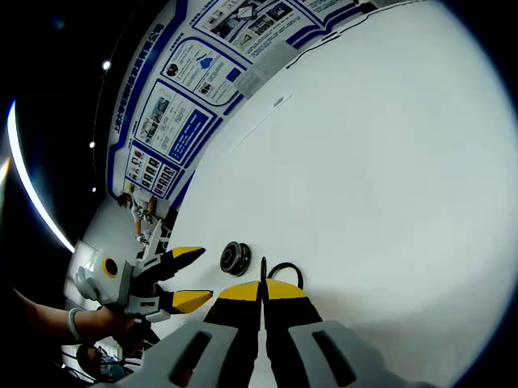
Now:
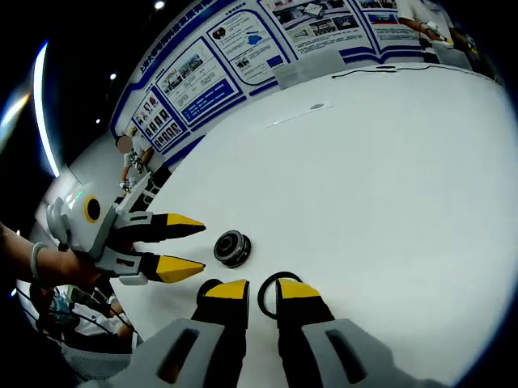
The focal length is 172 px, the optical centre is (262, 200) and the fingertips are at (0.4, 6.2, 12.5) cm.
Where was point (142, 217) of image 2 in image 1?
[153, 260]
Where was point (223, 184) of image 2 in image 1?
[218, 206]
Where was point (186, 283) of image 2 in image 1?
[202, 309]
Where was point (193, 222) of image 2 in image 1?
[193, 248]
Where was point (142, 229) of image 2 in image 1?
[155, 270]
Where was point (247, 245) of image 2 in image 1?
[246, 251]
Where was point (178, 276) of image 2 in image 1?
[193, 306]
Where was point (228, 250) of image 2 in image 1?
[230, 260]
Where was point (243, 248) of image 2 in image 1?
[242, 255]
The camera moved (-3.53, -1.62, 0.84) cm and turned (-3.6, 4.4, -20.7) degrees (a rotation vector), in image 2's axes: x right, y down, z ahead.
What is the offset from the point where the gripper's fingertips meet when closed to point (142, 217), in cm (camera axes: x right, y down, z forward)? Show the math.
Match in image 1: (153, 260)
Lens distortion: too large to triangulate
Estimated depth: about 17.9 cm
Right of the camera: about -15.2 cm
Down from the camera: about 2.1 cm
From the fingertips = (right, down, depth) - fingertips = (-15.2, 2.1, 17.9) - (0.4, 6.2, 12.5) = (-15.6, -4.1, 5.4) cm
Between the fingers? no
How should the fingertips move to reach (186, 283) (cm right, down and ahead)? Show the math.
Match in image 1: (202, 309)
Lens distortion: too large to triangulate
Estimated depth: about 20.5 cm
Right of the camera: about -10.6 cm
Down from the camera: about 11.7 cm
From the fingertips = (right, down, depth) - fingertips = (-10.6, 11.7, 20.5) - (0.4, 6.2, 12.5) = (-11.0, 5.5, 8.0) cm
Between the fingers? no
